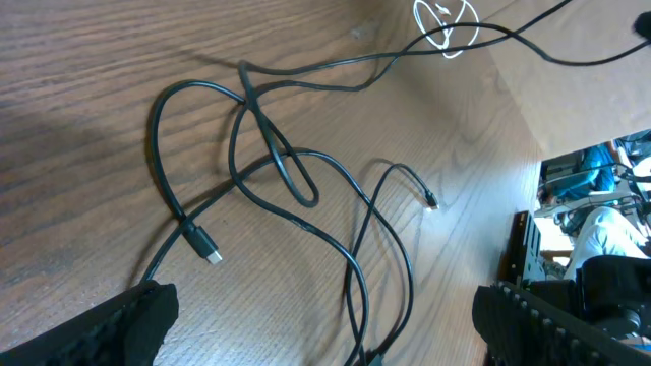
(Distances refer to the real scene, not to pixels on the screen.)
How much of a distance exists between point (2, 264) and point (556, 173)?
9.980ft

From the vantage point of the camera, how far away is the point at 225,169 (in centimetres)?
24.9

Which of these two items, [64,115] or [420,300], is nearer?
[64,115]

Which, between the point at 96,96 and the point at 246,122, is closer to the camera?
the point at 96,96

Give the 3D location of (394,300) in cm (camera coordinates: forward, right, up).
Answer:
(33.1, 6.6, -11.8)

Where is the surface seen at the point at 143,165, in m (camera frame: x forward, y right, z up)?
(0.211, -0.119, 0.012)

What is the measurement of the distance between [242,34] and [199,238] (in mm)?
191

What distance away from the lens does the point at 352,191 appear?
1.105 ft

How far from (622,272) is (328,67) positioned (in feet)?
1.392

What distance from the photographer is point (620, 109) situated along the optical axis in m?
0.753

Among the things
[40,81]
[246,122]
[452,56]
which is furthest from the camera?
[452,56]

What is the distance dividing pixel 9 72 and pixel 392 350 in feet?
1.137

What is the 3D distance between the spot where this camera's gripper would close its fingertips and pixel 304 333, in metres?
0.179

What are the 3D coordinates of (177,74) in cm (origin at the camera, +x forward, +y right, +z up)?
(24.5, -11.3, 8.1)

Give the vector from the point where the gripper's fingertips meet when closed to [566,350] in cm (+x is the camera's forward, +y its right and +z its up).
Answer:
(-2.8, 5.0, 0.0)

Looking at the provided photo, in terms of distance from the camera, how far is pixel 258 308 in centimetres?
23.5

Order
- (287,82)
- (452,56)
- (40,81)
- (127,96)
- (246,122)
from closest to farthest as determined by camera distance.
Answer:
(40,81)
(127,96)
(246,122)
(287,82)
(452,56)

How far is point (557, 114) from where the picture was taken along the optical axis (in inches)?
32.32

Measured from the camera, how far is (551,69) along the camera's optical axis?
30.55 inches

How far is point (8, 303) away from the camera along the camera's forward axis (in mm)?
154

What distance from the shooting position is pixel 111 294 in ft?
0.594

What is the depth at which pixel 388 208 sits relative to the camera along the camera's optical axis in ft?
1.207

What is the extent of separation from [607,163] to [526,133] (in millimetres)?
2099

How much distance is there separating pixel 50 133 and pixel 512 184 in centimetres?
70.9

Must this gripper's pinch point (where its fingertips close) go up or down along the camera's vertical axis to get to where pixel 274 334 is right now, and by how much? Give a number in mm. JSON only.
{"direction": "down", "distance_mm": 75}

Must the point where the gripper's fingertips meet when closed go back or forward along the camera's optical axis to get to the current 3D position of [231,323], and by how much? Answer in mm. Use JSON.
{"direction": "forward", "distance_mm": 124}

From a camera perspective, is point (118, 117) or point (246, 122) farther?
point (246, 122)
